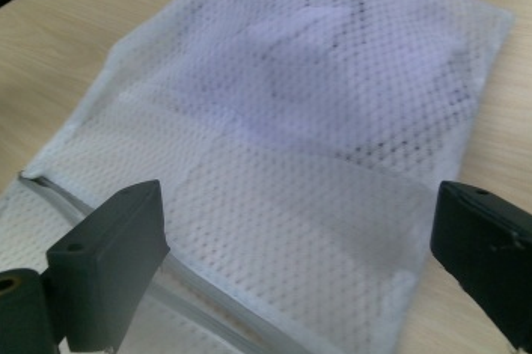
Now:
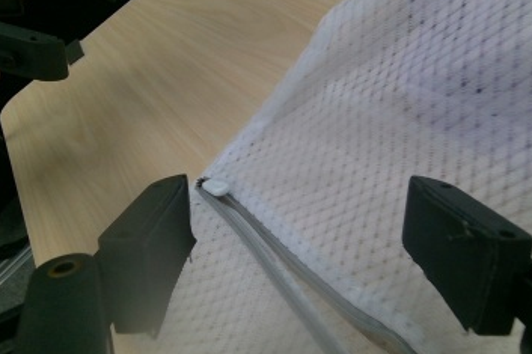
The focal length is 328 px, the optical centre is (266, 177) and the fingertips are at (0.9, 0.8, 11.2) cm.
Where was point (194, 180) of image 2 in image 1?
[15, 173]
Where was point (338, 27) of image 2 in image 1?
[123, 54]
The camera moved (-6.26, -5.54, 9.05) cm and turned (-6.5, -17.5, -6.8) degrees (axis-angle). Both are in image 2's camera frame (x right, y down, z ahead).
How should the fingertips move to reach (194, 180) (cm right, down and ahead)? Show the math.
Same point in image 1: (15, 173)
Lens distortion: small
Without the rotation = (15, 173) rotated by (6.5, 17.5, 6.8) degrees = (149, 119)
Shift in y = 119 - 180 = -61 px
Pixels from centre = 119 - 177 = -58 px
Depth = (focal length × move down - pixels from centre × move ahead) / shift = (328 × (-5.54) - (-58) × 9.05) / (-61) = (-1817.12 - (-524.9)) / (-61) = -1292.22 / (-61) = 21.2 cm
Right of the camera = (x - centre x) × depth / focal length = (194 - 266) × 21.2 / 328 = -4.7 cm
Down from the camera = (y - centre y) × depth / focal length = (180 - 177) × 21.2 / 328 = 0.2 cm
From the fingertips = (right, down, depth) - fingertips = (-4.7, 0.2, 21.2) - (0.9, 0.8, 11.2) = (-5.6, -0.6, 10.0) cm
Is that point where the fingertips would close? no
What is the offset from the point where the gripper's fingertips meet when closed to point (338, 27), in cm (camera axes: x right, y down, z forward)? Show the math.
Same point in image 1: (123, 54)
Lens distortion: small
Without the rotation = (123, 54) rotated by (6.5, 17.5, 6.8) degrees = (244, 10)
Shift in x = 244 - 338 = -94 px
Pixels from centre = 244 - 266 = -22 px
Depth = (focal length × move right - pixels from centre × move ahead) / shift = (328 × (-6.26) - (-22) × 9.05) / (-94) = (-2053.28 - (-199.1)) / (-94) = -1854.18 / (-94) = 19.7 cm
Right of the camera = (x - centre x) × depth / focal length = (338 - 266) × 19.7 / 328 = 4.3 cm
Down from the camera = (y - centre y) × depth / focal length = (27 - 177) × 19.7 / 328 = -9.0 cm
From the fingertips = (right, down, depth) - fingertips = (4.3, -9.0, 19.7) - (0.9, 0.8, 11.2) = (3.4, -9.8, 8.5) cm
Is that point where the fingertips would close? no
